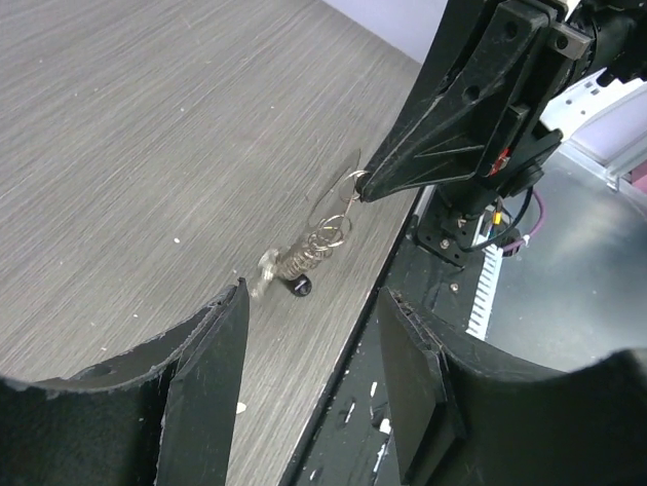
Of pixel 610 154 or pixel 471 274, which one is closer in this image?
pixel 471 274

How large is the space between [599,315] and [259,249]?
44.7cm

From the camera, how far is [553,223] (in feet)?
1.909

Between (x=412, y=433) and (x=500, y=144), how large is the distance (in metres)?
0.194

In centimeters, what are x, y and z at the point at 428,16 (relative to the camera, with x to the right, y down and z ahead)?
(17.2, -37.0, 65.6)

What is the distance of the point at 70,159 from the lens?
388mm

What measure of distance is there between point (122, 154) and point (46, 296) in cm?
16.0

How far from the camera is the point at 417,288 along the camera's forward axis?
0.447 meters

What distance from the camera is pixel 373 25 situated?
2.276ft

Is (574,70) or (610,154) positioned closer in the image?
(574,70)

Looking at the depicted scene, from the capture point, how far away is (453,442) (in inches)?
2.81

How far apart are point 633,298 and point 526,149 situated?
32.5 cm

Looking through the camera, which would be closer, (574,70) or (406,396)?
(406,396)

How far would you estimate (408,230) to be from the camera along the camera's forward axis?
483 millimetres

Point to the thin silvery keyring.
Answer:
(351, 189)

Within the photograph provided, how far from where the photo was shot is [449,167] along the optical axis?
257mm

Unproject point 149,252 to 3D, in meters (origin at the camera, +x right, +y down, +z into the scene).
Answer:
(-0.160, 0.008, 0.369)

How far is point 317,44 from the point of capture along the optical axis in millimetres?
611
